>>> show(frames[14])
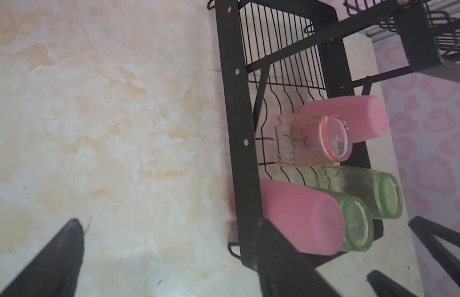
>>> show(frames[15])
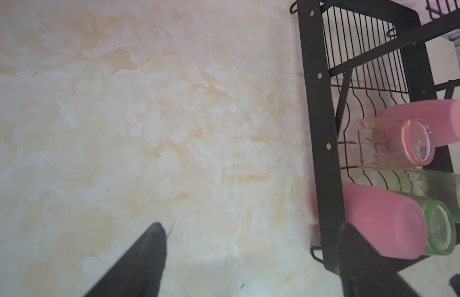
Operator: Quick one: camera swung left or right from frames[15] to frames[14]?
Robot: Right
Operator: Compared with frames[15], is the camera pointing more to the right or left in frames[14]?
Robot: Right
